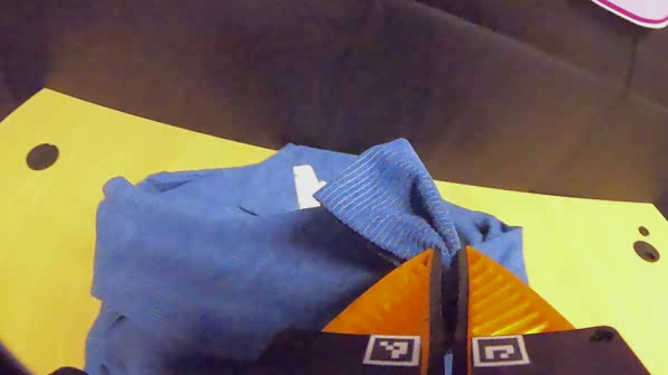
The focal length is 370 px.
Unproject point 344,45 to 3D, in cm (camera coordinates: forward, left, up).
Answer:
(33.3, -0.5, 15.9)

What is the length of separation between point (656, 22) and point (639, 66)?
69 mm

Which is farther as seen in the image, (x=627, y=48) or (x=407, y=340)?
(x=627, y=48)

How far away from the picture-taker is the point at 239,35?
33.1cm

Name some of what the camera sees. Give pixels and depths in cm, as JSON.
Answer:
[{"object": "blue garment", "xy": [201, 261], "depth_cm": 29.3}, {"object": "yellow worktop", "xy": [604, 272], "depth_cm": 36.5}]

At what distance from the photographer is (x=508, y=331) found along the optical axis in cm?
8.3

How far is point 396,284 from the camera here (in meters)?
0.12

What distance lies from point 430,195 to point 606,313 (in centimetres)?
33.8

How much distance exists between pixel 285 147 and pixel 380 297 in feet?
1.14

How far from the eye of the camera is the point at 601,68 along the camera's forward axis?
0.965 ft

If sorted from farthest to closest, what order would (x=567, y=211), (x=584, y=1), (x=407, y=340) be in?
(x=567, y=211), (x=584, y=1), (x=407, y=340)

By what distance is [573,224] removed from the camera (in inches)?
17.06

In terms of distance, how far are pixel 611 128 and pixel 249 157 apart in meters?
0.47

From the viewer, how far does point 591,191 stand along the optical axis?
0.46 m

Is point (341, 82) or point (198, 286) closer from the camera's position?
point (198, 286)

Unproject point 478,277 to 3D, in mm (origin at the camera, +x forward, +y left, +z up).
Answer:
(115, -47, -37)

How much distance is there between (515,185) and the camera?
464 millimetres

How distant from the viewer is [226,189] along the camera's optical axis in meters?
0.38
